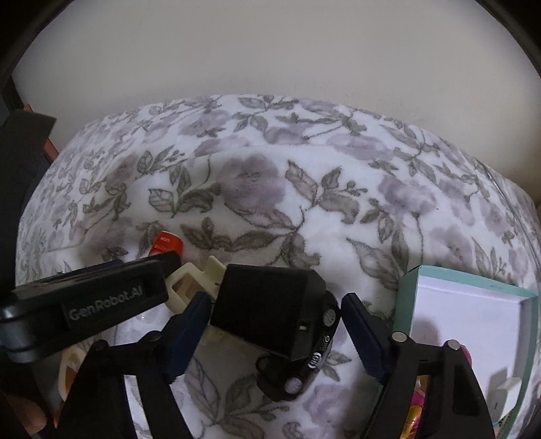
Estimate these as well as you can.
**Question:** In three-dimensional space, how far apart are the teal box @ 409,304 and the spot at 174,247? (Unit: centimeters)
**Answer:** ~17 centimeters

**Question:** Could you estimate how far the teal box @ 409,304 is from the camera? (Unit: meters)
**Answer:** It's 0.11 meters away.

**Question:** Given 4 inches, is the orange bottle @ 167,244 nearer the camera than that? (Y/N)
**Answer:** N.

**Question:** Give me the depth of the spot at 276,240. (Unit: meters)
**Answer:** 0.16 meters.

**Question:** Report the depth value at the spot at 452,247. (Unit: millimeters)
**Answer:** I'd say 145 millimeters.

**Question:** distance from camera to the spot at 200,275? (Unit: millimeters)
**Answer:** Its depth is about 133 millimeters.

